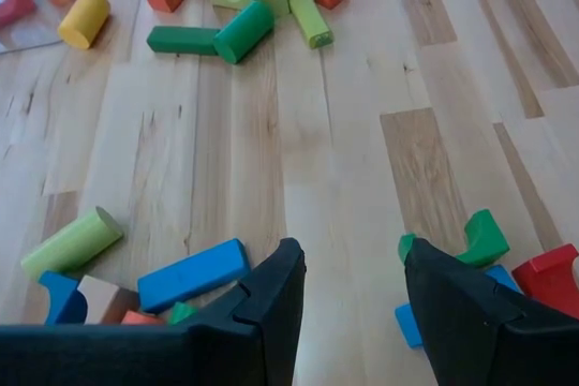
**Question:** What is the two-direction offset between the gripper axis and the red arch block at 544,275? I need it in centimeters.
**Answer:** Right: 12.5 centimeters; down: 6.1 centimeters

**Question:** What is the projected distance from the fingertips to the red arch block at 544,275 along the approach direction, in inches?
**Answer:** 3.3 inches

